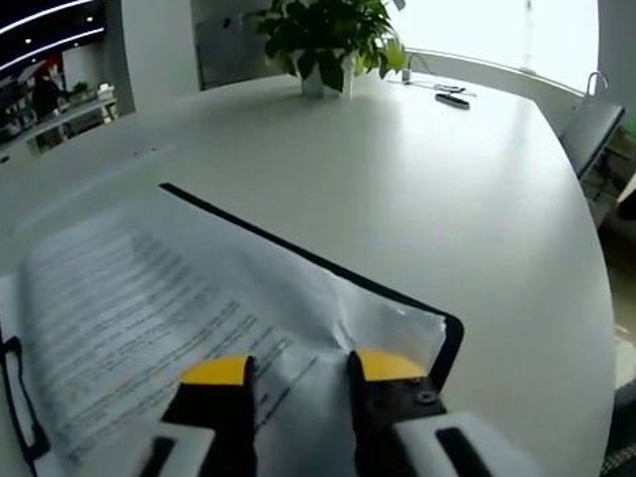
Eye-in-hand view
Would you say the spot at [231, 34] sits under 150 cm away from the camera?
nope
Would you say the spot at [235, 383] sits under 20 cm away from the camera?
yep
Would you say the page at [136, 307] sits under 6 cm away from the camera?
nope
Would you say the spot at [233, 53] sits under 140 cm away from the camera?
nope
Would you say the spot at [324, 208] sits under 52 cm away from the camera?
yep
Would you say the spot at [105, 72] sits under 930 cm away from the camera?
yep
